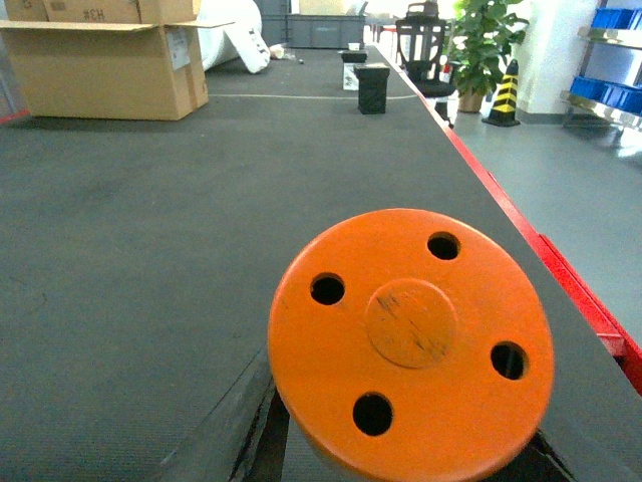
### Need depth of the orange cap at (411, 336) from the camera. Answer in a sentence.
It's roughly 6.5 cm from the lens.

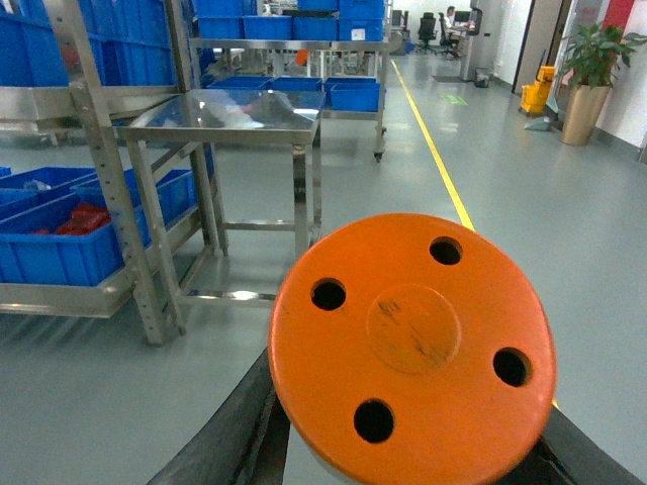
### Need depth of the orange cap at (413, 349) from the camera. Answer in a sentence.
It's roughly 6.4 cm from the lens.

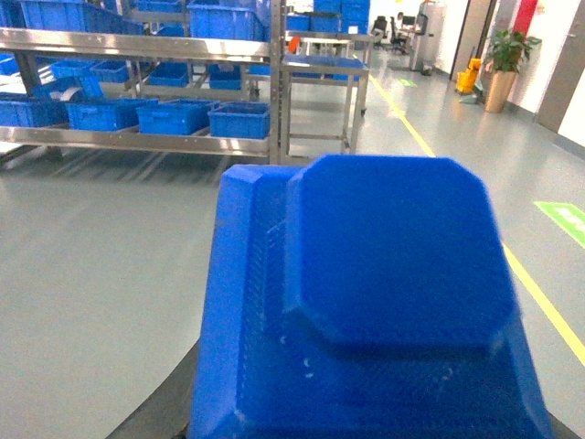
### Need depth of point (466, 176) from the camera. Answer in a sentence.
It's roughly 6.4 cm from the lens.

